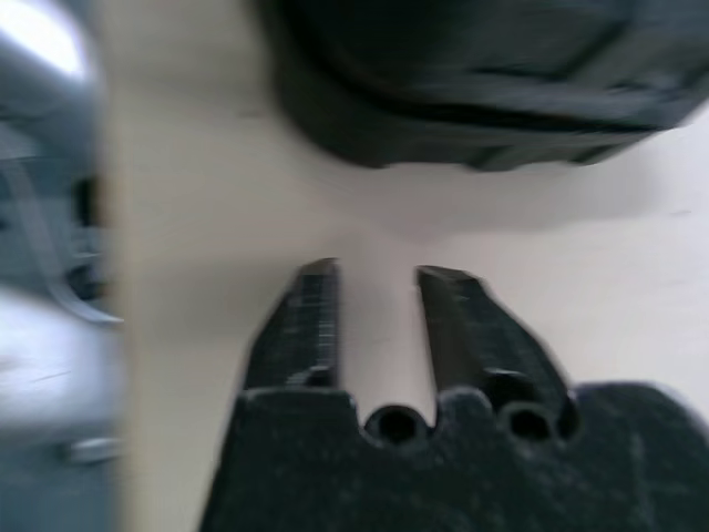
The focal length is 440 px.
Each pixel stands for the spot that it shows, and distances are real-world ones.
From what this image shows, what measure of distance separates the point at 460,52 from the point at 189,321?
0.080m

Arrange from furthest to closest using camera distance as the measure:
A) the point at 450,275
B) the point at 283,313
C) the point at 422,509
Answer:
the point at 450,275, the point at 283,313, the point at 422,509

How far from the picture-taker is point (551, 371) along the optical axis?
0.069m

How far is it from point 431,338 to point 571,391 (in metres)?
0.029

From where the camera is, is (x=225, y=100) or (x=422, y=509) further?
(x=225, y=100)

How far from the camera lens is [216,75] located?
120 millimetres

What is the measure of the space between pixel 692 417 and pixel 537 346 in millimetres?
22

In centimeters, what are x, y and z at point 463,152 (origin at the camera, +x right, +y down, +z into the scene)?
(3.1, -3.0, 11.9)

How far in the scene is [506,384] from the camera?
6.7 cm

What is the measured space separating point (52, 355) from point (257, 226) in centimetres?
22.5

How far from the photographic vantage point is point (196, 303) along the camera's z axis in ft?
0.323

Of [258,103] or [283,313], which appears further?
[258,103]

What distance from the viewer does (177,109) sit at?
11.2 centimetres

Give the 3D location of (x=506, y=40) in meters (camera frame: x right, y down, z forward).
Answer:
(0.031, -0.044, 0.085)

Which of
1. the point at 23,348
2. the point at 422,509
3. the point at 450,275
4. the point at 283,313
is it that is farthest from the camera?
the point at 23,348

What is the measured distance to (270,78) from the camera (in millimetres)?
125

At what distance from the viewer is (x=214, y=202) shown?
0.353ft

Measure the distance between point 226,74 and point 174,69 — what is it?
0.044 ft

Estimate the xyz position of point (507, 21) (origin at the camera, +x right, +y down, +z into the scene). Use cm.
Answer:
(3.0, -4.5, 8.0)

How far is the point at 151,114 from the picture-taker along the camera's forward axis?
10.9 centimetres

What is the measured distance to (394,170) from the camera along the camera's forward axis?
126 millimetres

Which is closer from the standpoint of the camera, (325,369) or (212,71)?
(325,369)

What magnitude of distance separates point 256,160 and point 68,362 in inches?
8.92
